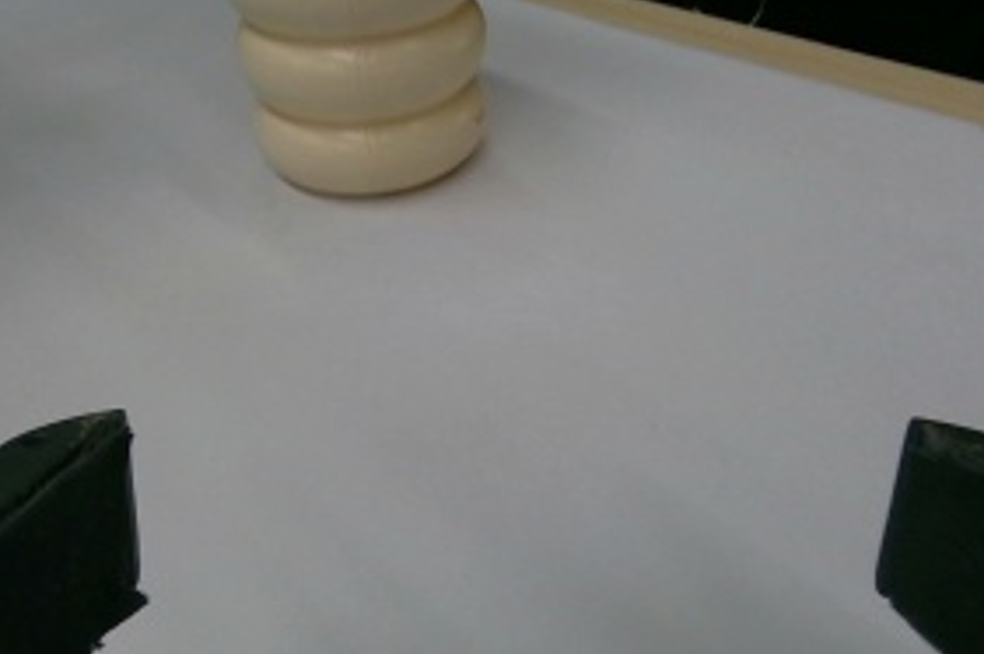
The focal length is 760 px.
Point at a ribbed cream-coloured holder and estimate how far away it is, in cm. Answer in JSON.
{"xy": [362, 26], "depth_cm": 26.9}
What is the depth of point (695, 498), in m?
0.203
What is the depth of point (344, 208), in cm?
31.8
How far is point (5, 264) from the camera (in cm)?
30.8
